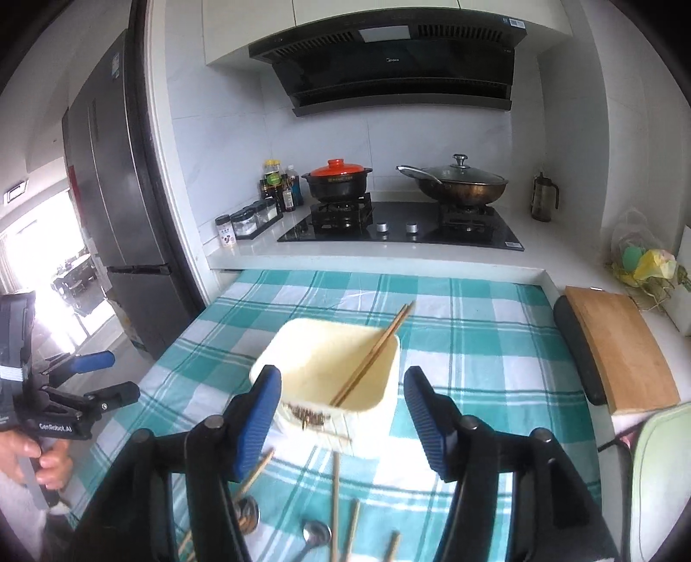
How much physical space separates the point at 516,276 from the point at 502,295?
0.259ft

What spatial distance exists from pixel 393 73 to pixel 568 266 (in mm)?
858

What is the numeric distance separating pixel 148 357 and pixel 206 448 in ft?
7.19

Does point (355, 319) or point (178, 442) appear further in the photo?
point (355, 319)

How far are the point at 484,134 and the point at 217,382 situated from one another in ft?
4.03

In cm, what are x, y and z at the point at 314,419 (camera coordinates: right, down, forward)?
(-2.9, 13.2, 27.0)

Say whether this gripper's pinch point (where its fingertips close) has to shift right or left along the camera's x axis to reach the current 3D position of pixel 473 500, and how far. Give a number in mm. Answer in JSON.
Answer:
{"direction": "right", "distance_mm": 30}

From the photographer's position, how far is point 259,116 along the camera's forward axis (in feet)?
3.21

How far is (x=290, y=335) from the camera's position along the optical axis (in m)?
0.36

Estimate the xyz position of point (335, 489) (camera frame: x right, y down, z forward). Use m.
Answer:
(-0.008, 0.241, 0.274)

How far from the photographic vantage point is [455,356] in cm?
43.3

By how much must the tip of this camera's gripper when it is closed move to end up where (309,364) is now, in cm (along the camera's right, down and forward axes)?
(-4.7, 5.9, 25.1)

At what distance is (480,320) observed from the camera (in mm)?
494

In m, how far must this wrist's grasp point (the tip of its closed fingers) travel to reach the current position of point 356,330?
0.22

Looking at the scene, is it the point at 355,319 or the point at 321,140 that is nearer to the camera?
the point at 355,319

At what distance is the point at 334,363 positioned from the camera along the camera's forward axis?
0.38m

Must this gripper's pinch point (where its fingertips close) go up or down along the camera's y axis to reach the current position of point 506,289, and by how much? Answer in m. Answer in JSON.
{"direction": "up", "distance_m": 0.060}

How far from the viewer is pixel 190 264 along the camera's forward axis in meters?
0.80

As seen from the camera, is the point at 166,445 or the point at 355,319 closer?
the point at 166,445

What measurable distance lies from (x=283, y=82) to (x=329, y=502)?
1.24 meters

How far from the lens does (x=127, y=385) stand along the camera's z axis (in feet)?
0.51

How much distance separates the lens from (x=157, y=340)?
1306mm

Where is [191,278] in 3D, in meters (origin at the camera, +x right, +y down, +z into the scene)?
(-0.533, -0.072, 0.834)

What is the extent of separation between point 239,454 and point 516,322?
56.9cm

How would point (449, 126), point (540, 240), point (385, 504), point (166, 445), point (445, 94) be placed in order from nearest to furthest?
point (166, 445) → point (385, 504) → point (540, 240) → point (445, 94) → point (449, 126)

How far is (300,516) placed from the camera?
0.806 feet

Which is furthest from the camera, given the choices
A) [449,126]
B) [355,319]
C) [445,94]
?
[449,126]
